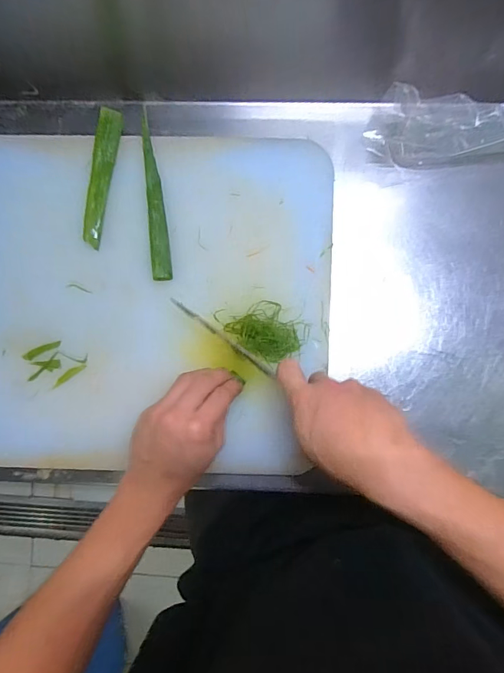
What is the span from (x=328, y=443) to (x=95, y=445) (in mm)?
252

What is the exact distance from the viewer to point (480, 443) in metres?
0.439

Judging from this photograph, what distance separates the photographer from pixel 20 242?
1.378 ft

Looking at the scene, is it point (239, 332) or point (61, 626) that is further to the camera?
point (239, 332)

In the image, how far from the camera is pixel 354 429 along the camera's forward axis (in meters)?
0.294

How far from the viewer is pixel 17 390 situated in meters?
0.415

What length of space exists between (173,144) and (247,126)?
8.1 centimetres

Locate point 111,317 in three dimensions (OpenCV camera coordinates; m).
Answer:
(-0.145, -0.017, 0.421)

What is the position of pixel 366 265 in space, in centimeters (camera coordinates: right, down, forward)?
(12.6, -7.5, 46.0)

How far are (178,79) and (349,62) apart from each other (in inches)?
7.47

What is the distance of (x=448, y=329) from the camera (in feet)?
1.468

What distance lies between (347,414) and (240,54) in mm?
426

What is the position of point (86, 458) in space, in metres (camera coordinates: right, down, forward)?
(-0.175, 0.130, 0.413)

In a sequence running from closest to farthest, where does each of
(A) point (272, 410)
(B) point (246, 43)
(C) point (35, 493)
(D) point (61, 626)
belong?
(D) point (61, 626) < (A) point (272, 410) < (B) point (246, 43) < (C) point (35, 493)

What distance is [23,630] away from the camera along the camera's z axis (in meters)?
0.268

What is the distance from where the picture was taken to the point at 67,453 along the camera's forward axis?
41.3cm

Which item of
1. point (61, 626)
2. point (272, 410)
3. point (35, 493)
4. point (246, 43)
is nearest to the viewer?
point (61, 626)

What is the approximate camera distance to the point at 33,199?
0.421m

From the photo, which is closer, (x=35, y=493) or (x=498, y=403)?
(x=498, y=403)

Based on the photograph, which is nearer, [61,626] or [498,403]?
[61,626]

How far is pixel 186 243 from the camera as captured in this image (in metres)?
0.424

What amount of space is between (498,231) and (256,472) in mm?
367

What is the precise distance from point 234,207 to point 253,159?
53mm
